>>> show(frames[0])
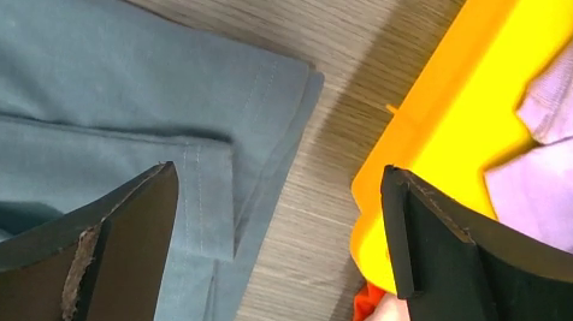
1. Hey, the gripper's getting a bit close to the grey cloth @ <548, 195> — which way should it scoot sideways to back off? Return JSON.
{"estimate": "left"}
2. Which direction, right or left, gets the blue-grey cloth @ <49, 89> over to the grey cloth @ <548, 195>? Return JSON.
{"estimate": "right"}
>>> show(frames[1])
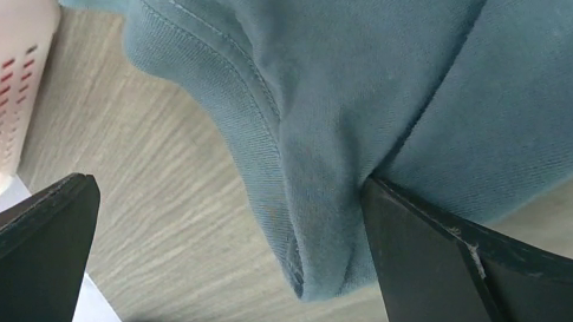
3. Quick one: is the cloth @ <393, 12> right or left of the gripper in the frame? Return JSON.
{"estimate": "right"}
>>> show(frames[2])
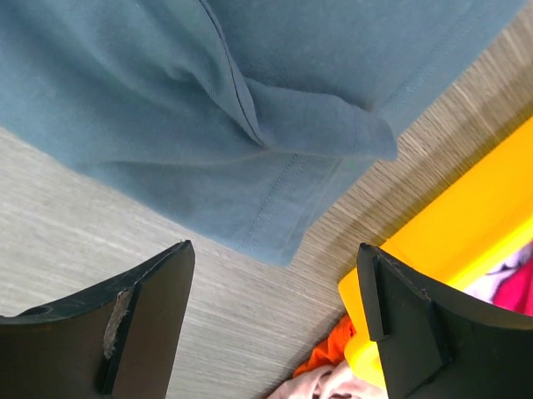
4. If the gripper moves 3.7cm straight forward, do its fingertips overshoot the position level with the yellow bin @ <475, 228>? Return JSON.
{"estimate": true}
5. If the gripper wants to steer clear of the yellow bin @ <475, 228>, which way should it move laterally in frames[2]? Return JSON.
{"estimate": "left"}
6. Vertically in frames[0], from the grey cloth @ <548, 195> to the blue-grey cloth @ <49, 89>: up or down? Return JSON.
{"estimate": "up"}
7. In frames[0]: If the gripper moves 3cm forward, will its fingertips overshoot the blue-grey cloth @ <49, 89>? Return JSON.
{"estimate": false}
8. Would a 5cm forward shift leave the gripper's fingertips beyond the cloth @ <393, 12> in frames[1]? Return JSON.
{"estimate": true}
